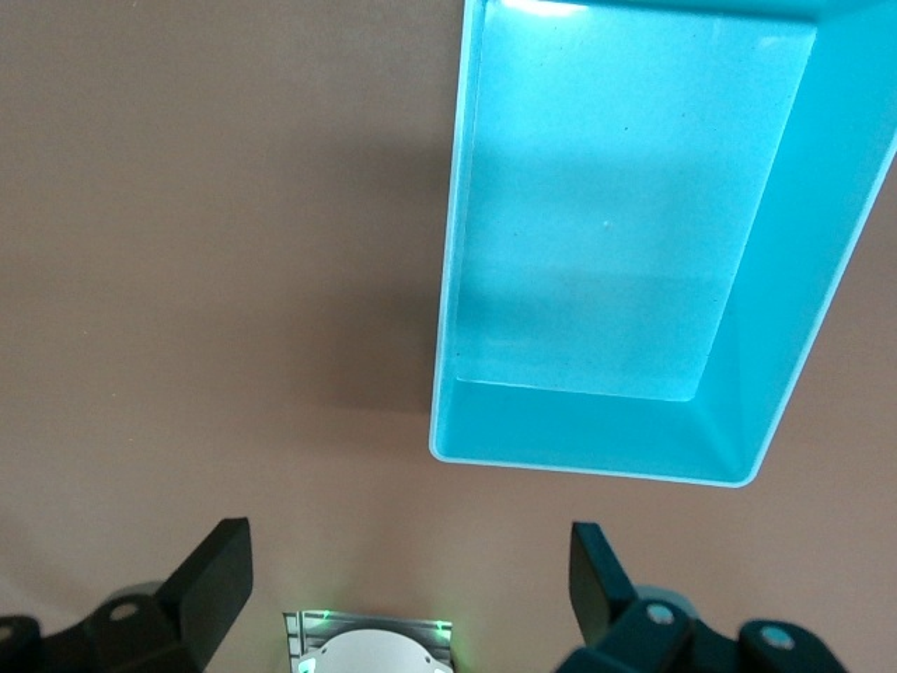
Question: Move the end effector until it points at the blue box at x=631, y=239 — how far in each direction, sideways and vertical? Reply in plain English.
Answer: Roughly 152 mm right and 106 mm up.

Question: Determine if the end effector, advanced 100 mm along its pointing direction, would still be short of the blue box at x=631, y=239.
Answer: yep

